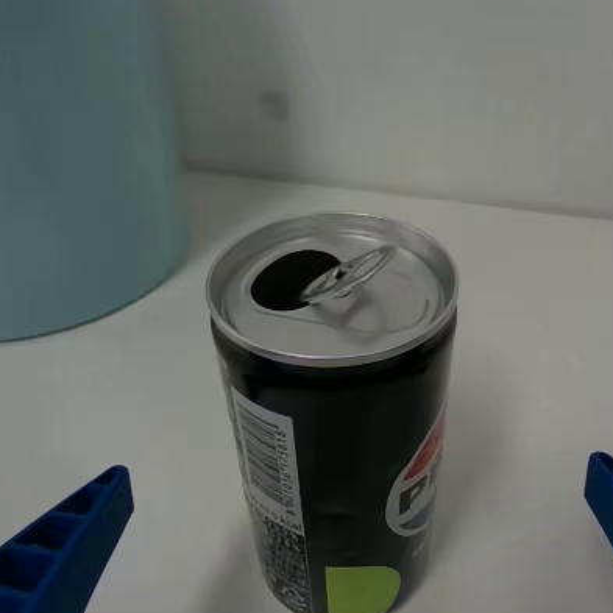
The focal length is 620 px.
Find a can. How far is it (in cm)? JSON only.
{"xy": [334, 415], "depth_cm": 11.7}
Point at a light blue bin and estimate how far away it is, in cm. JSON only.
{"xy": [74, 66], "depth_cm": 22.7}
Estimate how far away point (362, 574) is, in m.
0.152
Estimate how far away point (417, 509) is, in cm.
14.7
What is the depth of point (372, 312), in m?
0.123
